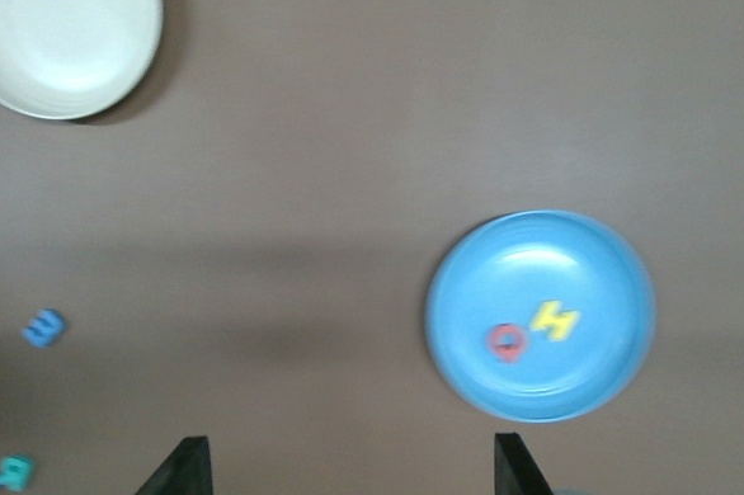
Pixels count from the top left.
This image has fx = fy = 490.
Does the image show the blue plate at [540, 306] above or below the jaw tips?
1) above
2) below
1)

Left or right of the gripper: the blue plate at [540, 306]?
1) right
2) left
1)

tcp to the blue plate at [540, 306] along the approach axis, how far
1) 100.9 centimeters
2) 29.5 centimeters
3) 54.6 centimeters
2)

